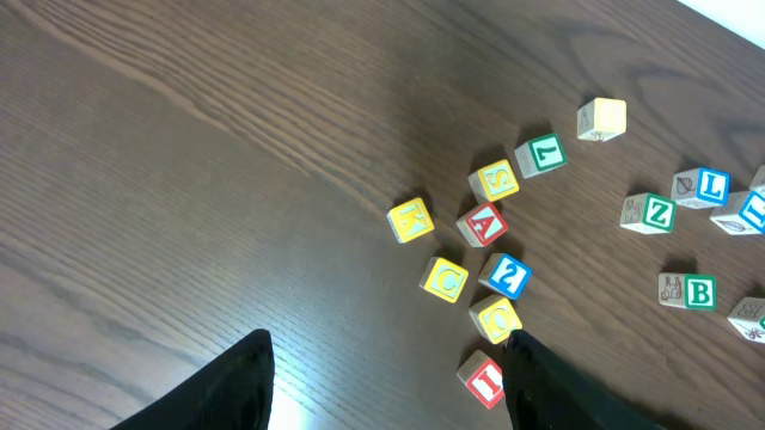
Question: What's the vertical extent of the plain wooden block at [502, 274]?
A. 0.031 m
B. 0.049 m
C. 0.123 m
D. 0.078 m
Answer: A

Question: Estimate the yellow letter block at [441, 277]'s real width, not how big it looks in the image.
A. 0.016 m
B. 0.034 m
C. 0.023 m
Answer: B

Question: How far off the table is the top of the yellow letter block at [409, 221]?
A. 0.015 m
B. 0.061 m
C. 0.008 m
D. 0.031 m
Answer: D

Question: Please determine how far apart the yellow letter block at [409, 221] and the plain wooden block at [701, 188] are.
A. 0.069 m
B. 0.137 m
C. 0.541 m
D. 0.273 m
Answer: D

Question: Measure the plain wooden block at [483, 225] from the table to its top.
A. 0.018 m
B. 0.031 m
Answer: B

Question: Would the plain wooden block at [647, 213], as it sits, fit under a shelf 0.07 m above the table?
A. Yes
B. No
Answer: A

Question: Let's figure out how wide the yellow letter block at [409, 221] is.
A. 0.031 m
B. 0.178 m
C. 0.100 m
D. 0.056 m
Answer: A

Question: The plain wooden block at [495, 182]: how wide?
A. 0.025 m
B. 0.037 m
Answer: B

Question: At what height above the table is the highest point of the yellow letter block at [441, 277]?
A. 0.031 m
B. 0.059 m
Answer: A

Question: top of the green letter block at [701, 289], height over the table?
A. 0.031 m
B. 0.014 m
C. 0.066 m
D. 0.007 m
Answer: A

